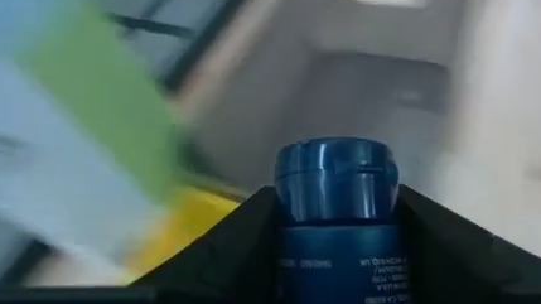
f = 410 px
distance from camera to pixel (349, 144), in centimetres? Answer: 8.9 cm
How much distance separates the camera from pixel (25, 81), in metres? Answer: 0.153 m
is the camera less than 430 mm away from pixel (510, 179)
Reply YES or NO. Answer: YES
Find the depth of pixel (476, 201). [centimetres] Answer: 25.3 cm
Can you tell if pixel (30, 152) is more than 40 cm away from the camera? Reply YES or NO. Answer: NO
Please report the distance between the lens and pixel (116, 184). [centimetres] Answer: 20.6 cm
